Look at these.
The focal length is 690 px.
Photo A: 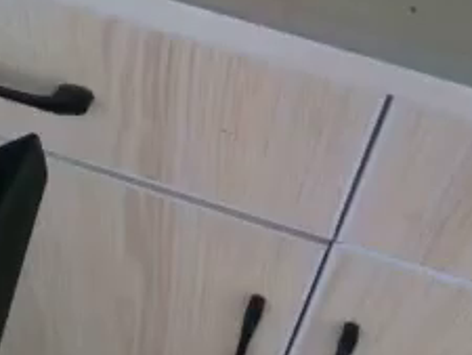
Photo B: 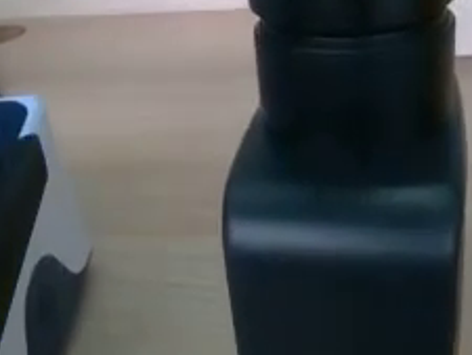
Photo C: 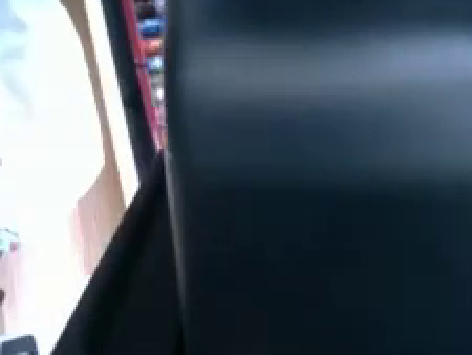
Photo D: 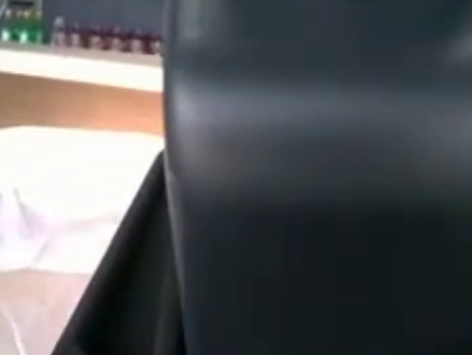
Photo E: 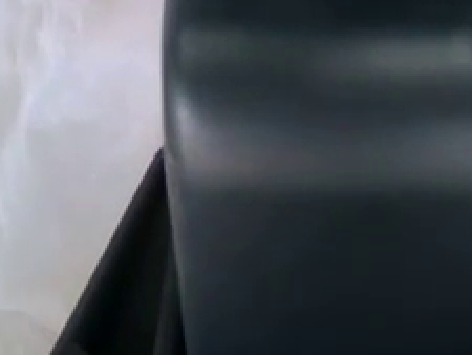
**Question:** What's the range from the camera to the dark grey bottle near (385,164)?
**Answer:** Roughly 5.3 centimetres.

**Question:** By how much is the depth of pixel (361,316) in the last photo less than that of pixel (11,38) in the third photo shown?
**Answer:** 64.4 centimetres.

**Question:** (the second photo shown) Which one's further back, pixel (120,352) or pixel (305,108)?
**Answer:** Pixel (120,352).

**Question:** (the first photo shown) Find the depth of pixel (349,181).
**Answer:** Roughly 41.0 centimetres.

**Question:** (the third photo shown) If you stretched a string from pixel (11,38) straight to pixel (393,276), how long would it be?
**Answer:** Roughly 70.4 centimetres.

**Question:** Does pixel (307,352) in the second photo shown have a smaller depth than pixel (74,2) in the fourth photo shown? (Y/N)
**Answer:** Y.

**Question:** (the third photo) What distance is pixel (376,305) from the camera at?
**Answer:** Roughly 6.5 centimetres.

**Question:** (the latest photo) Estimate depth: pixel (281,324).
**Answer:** Roughly 6.6 centimetres.

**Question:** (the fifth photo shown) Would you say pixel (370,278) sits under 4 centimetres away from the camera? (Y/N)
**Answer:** N.

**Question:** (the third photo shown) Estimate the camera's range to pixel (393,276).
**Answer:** Roughly 6.2 centimetres.

